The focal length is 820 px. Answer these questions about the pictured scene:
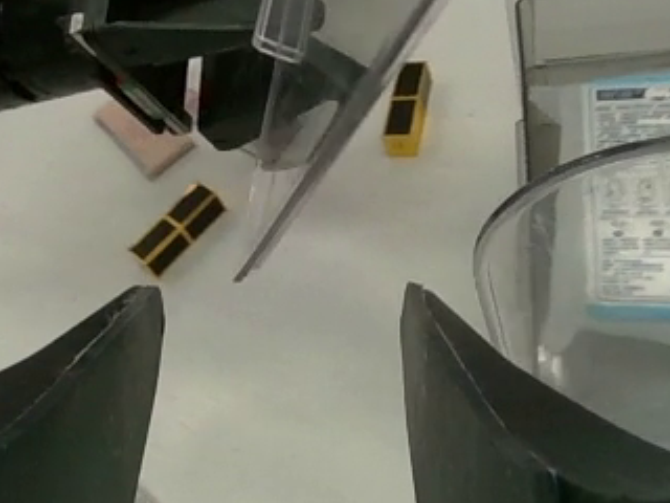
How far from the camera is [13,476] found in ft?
0.253

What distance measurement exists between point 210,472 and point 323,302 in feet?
0.423

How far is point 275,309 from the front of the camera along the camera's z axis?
0.553 meters

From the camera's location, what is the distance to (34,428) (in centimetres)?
8.3

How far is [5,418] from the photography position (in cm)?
8.5

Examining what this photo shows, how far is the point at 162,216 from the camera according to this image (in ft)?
1.960

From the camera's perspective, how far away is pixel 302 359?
52.7cm

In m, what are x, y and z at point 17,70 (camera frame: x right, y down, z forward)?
(-0.139, -0.079, 0.350)

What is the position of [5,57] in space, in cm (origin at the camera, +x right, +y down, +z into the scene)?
(-14.3, -8.4, 34.8)

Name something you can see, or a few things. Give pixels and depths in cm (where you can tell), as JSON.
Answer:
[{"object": "white-blue packet", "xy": [664, 210], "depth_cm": 34.1}, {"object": "pink palette", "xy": [145, 139]}]

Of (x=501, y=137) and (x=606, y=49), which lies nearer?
(x=606, y=49)

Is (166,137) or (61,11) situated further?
(166,137)

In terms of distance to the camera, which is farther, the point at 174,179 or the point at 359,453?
the point at 174,179

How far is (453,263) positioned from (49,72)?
28.7 centimetres

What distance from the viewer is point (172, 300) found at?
1.902ft

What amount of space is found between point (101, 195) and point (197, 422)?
0.229m

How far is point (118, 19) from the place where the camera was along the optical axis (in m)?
0.300

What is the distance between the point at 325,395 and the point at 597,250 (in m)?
0.222
